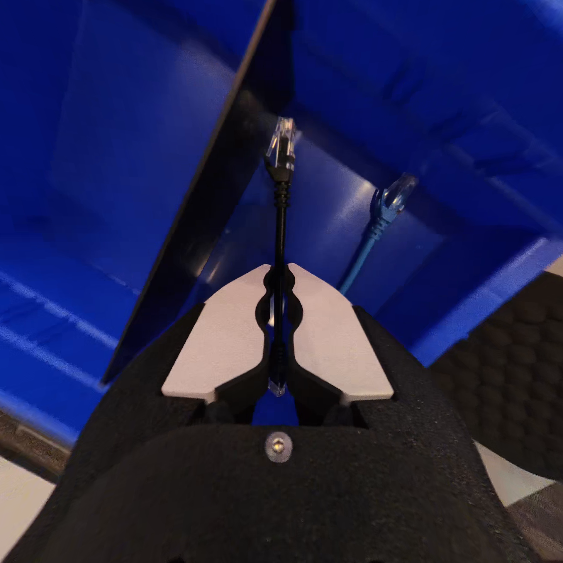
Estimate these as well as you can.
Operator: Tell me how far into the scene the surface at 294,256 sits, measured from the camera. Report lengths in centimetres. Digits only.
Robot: 17.2
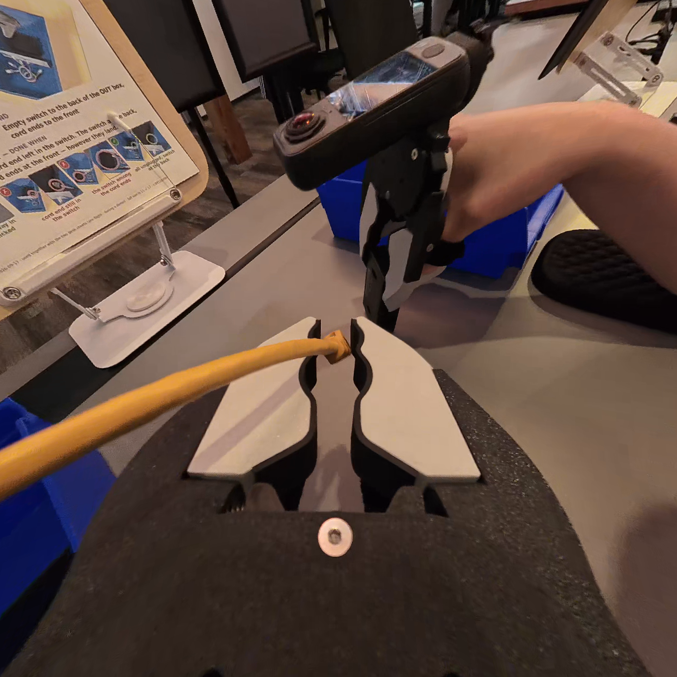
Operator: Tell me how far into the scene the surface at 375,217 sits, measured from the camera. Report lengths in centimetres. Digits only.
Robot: 25.5
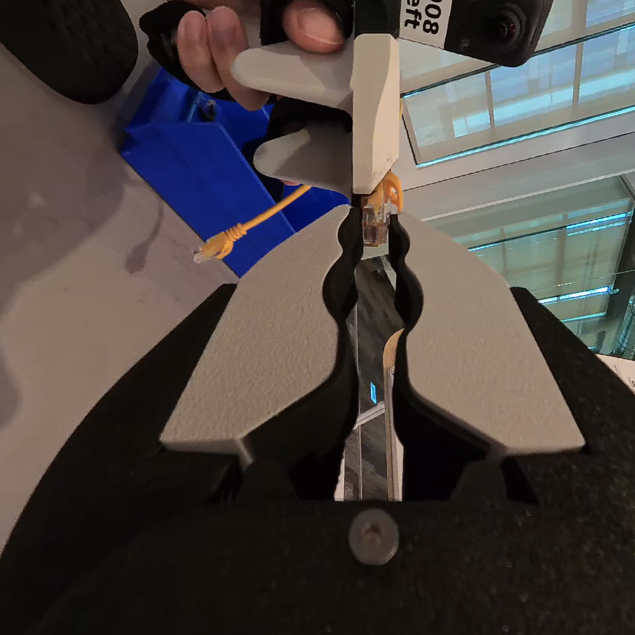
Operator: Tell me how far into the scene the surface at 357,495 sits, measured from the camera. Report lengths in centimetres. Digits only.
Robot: 303.5
